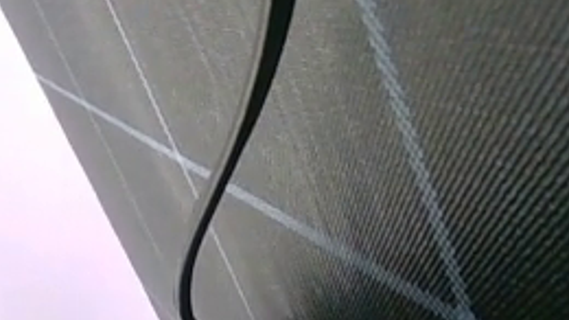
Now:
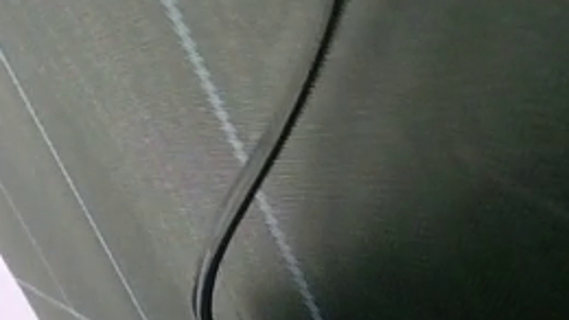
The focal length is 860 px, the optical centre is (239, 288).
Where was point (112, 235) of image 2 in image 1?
out of view
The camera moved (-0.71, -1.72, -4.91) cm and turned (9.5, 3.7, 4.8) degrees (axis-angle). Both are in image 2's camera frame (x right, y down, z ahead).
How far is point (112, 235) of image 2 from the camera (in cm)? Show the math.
In image 1: out of view, so can't triangulate
Depth ~ 20.2 cm
